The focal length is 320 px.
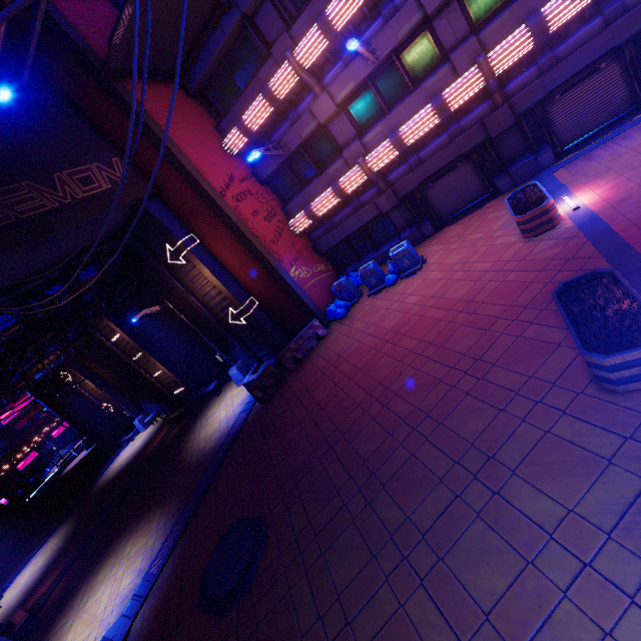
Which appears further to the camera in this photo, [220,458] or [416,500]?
[220,458]

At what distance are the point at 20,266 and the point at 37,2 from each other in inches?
302

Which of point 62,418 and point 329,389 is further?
point 62,418

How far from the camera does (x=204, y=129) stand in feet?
47.6

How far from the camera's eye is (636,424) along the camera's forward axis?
4559 mm

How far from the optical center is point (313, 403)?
431 inches

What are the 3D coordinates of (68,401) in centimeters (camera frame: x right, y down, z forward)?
(-2361, 756, 3005)

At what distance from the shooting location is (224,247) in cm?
1443

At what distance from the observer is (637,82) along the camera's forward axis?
424 inches

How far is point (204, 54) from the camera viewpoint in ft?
44.4

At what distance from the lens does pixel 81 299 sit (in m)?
14.3

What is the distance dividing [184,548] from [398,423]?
7608 mm

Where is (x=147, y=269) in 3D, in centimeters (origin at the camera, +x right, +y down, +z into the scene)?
(-887, -260, 1645)

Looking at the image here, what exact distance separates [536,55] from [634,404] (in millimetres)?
12444

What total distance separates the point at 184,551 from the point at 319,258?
13.6m

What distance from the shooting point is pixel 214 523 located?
375 inches

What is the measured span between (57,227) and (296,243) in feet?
31.4

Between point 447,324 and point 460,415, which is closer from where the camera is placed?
point 460,415

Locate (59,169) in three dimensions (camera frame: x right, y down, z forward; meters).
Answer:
(-8.89, -5.14, 10.92)

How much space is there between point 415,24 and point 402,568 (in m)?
15.7

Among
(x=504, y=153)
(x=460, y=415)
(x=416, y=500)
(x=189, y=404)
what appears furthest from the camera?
(x=189, y=404)

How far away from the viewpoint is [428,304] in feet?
35.4

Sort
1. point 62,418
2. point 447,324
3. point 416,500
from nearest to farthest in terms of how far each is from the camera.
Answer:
point 416,500 < point 447,324 < point 62,418
